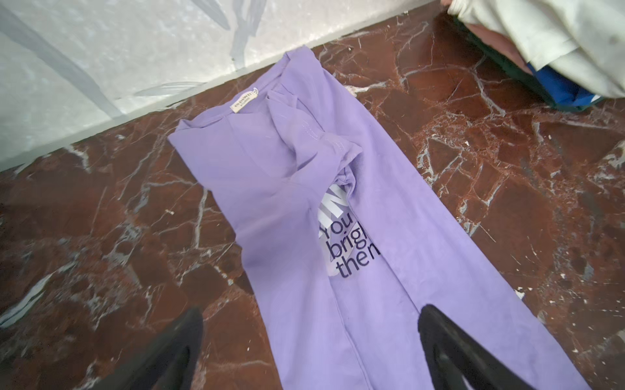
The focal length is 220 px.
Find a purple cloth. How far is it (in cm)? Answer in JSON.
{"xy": [302, 141], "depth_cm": 26.0}
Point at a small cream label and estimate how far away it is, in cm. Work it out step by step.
Location: (248, 96)
Edge pixels: (232, 109), (257, 89)
Size in pixels = √((257 - 232)² + (109 - 89)²) = 32 px
Physical size ≈ 4.6 cm
Depth = focal length × physical size / size in pixels = 220 × 4.6 / 32 = 31.6 cm
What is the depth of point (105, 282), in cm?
23.9
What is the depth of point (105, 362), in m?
0.21
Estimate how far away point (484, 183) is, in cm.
25.7
